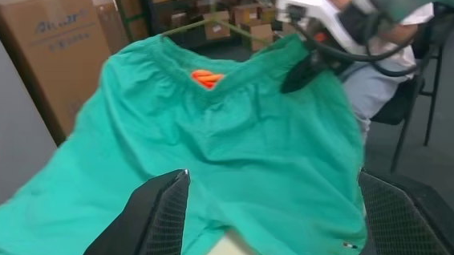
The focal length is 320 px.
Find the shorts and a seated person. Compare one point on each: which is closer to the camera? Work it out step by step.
Shorts: at (233, 141), depth ≈ 40.8 cm
Seated person: at (363, 88), depth ≈ 102.7 cm
Comparison: 40.8 < 102.7
Closer: shorts
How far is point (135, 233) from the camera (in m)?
0.07
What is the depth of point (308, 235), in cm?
32.3
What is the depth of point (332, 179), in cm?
35.8
